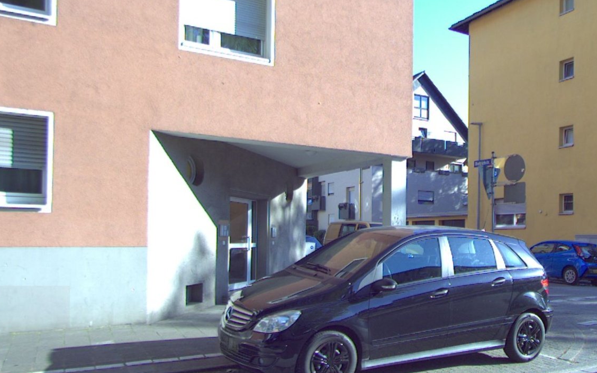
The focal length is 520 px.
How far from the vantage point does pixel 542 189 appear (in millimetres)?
22431

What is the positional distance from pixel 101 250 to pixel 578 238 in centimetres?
1488

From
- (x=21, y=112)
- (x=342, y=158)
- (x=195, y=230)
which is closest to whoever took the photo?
(x=21, y=112)

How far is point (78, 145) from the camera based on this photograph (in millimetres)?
8238

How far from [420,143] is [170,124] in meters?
36.9

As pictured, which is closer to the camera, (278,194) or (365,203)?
(278,194)

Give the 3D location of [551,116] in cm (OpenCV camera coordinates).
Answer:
(1119, -298, 2224)

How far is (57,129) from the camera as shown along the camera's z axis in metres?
8.16

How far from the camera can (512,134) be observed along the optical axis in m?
24.3

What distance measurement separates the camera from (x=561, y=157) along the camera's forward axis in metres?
21.6

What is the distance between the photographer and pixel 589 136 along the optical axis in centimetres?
2043

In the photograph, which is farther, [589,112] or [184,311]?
[589,112]

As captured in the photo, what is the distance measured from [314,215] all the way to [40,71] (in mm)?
41917

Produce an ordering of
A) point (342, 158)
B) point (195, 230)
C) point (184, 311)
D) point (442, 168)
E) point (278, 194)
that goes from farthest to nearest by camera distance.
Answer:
point (442, 168) → point (278, 194) → point (342, 158) → point (195, 230) → point (184, 311)

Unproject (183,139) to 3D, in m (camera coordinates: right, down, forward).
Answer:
(-2.03, -0.79, 9.67)

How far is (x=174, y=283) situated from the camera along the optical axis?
30.3ft

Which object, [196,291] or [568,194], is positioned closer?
[196,291]

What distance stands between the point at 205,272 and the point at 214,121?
9.46ft

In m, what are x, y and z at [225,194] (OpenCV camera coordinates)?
(-1.50, 0.19, 11.14)

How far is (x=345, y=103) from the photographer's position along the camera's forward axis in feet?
33.3

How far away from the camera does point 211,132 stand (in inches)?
359

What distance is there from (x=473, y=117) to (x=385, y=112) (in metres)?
18.0

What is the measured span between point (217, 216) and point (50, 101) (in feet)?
11.9
